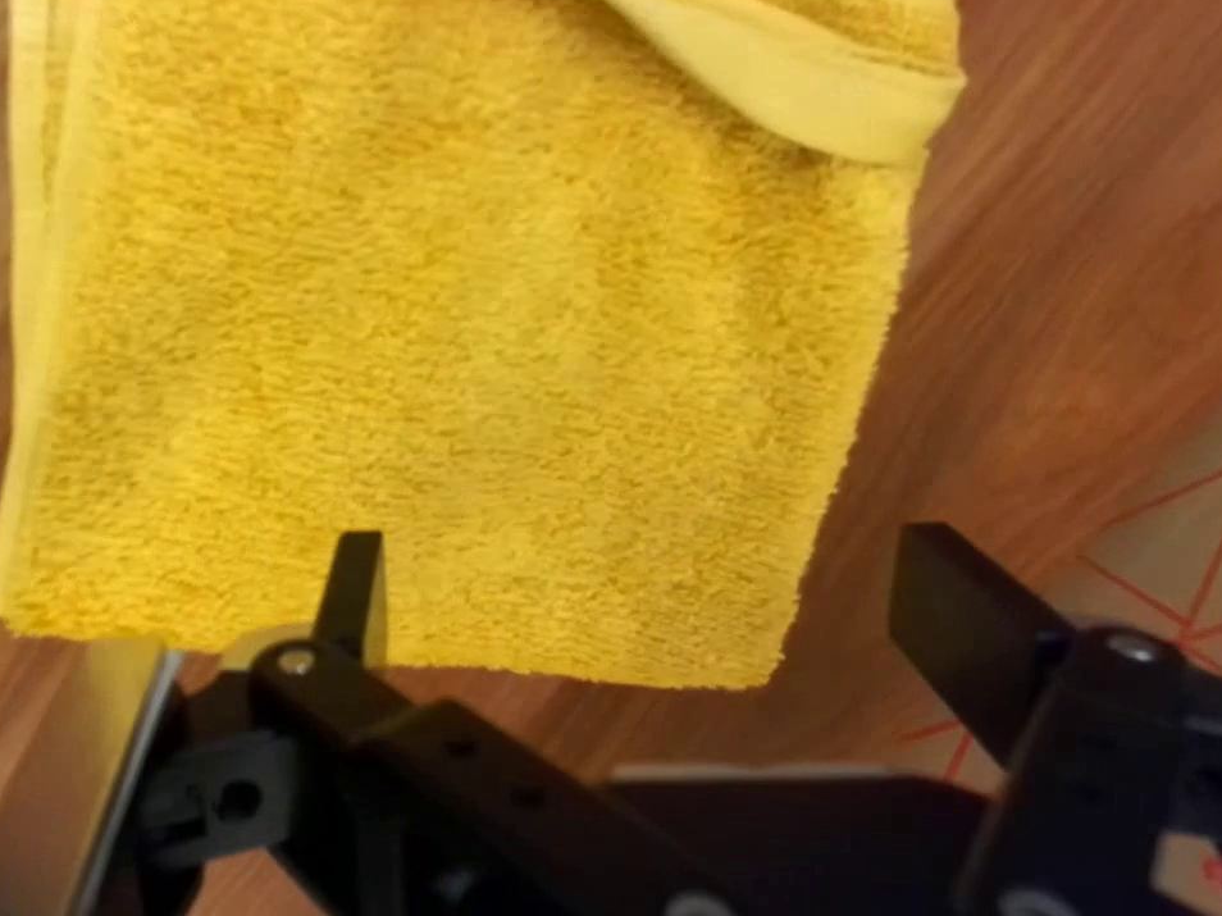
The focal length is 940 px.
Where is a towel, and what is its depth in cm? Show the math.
Location: (455, 326)
Opposite edges: (11, 304), (882, 344)
Apparent size = √((882 - 11)² + (344 - 304)²) = 872 px
Actual size ≈ 19.4 cm
Depth = focal length × actual size / apparent size = 940 × 19.4 / 872 = 20.9 cm
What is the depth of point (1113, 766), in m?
0.089
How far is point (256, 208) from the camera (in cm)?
19.5
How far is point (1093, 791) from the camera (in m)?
0.086
